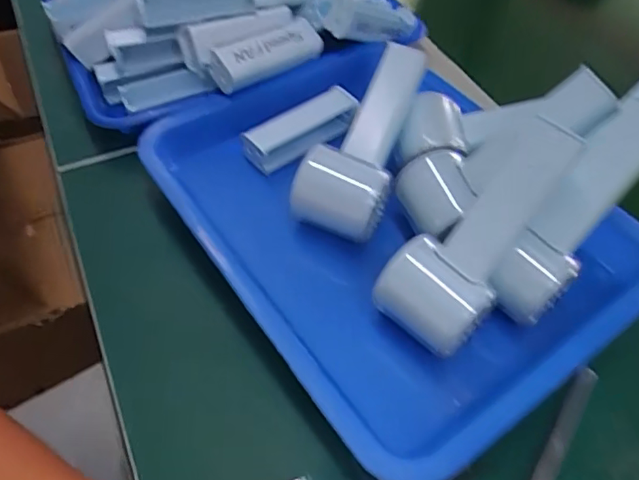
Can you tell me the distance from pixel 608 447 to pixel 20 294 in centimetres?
68.2

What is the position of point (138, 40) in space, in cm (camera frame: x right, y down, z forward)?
(-16.0, -17.6, 47.5)

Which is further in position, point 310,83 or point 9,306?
point 9,306

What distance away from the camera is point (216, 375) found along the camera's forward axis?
1.247 ft

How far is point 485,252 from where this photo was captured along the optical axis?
32.9 cm

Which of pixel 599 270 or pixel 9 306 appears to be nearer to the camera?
pixel 599 270

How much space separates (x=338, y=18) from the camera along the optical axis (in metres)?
0.48

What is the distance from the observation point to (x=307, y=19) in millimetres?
488

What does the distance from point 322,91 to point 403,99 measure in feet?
0.30

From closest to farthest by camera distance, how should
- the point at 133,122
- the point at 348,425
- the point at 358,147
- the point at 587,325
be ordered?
1. the point at 348,425
2. the point at 587,325
3. the point at 358,147
4. the point at 133,122

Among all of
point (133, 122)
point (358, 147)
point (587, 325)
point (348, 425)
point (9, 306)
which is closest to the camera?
point (348, 425)

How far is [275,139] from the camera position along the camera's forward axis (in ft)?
1.42

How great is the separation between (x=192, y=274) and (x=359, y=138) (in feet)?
0.51

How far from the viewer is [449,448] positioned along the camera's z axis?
29.0cm

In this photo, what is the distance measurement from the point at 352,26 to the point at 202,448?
14.64 inches

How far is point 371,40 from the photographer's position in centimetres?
50.3

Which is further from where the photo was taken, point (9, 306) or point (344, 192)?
point (9, 306)

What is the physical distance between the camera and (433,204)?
400 mm

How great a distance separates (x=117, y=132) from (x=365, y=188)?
0.23 m

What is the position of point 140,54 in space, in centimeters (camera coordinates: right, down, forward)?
(-15.8, -16.3, 47.6)

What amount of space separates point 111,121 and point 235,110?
0.10m

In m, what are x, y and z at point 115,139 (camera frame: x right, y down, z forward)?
(-0.173, -0.085, 0.456)

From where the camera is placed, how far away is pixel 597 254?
0.36 m
